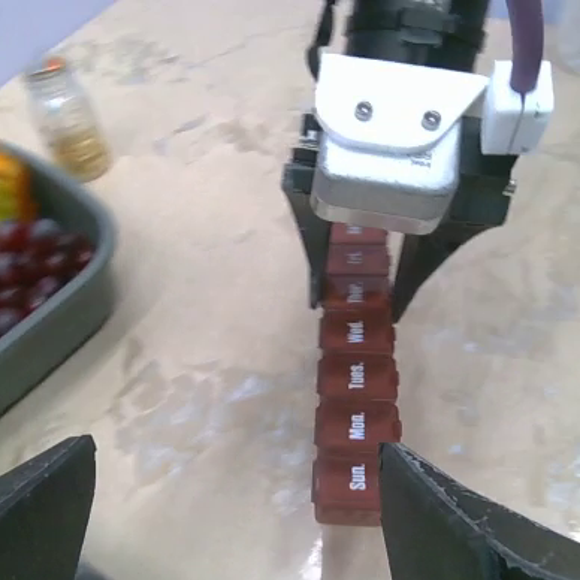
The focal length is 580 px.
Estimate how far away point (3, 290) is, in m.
0.371
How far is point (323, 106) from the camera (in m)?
0.172
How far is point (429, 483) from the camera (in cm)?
11.2
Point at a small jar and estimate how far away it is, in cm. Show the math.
Position in the image: (63, 112)
Edge pixels: (42, 132), (91, 108)
Apparent span = sqrt((91 - 42)**2 + (132 - 108)**2) = 55 px
Actual span ~ 4.7 cm
Distance from the camera = focal length * actual span / apparent span = 580 * 4.7 / 55 = 49.6 cm
